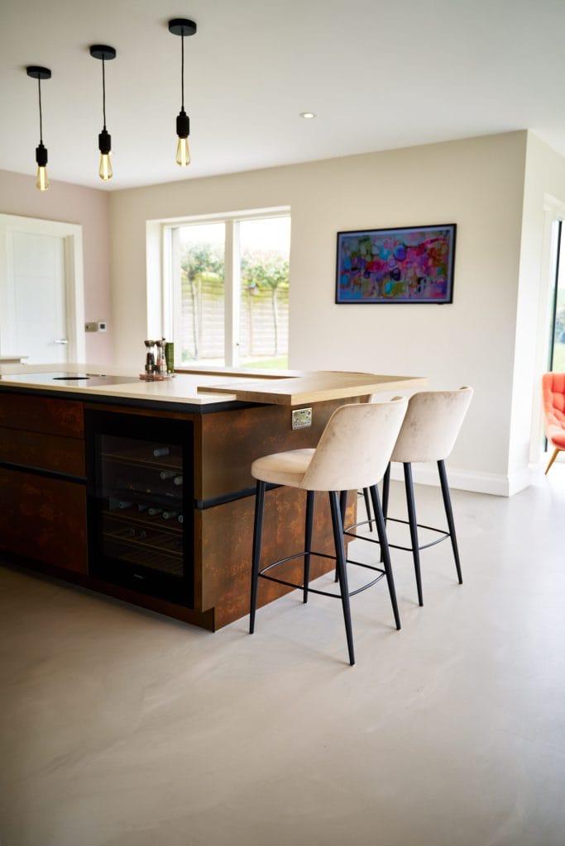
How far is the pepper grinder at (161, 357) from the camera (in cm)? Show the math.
Opposite edges: (160, 339), (161, 376)
Physical size ≈ 18.3 cm
Size in pixels = √((161 − 160)² + (376 − 339)²) = 37 px
Focal length ≈ 670 px
Distance from the camera = focal length × physical size ÷ size in pixels = 670 × 18.3 ÷ 37 = 331.4 cm
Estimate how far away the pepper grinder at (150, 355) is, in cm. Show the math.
Opposite edges: (149, 339), (149, 375)
Physical size ≈ 17.6 cm
Size in pixels = 375 − 339 = 36 px
Distance from the camera = focal length × physical size ÷ size in pixels = 670 × 17.6 ÷ 36 = 327.6 cm
